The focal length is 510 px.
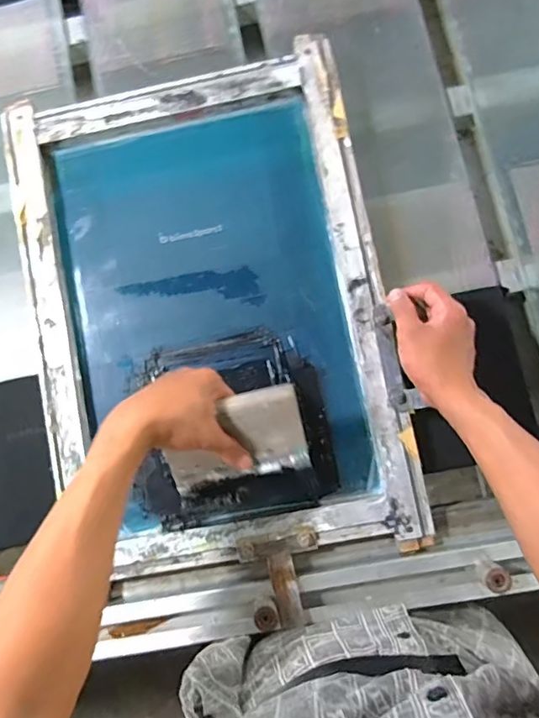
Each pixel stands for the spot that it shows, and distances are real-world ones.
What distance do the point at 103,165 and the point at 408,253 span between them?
368 mm

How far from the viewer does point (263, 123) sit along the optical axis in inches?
23.42

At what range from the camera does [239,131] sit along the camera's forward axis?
593mm

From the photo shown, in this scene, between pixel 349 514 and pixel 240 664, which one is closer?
pixel 240 664

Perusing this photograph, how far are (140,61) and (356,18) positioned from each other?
0.899 ft

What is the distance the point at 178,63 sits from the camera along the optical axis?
640mm

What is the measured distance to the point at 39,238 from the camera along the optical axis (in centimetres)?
56.4

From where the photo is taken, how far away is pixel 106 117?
1.889ft

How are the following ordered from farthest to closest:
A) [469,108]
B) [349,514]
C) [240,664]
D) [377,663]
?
[469,108]
[349,514]
[240,664]
[377,663]

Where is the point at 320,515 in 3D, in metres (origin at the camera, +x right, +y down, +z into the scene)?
(0.051, 0.165, 0.551)

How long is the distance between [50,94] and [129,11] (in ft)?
0.487

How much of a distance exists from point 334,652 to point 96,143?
0.576 metres

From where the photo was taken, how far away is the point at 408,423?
557 mm

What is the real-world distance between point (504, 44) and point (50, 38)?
1.838 ft

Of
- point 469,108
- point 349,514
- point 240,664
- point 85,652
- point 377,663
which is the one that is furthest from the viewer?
point 469,108

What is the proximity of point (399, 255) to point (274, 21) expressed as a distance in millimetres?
337

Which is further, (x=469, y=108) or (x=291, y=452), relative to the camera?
(x=469, y=108)

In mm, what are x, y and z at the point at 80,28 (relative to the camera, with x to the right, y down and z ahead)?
(-250, -436, 650)

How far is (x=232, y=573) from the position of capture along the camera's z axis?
0.561 m

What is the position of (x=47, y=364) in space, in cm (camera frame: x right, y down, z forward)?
(-25.2, 0.6, 55.6)

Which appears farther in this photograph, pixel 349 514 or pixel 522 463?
pixel 349 514

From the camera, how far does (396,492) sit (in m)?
0.551

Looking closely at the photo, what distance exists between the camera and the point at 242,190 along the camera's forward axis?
59.4 cm
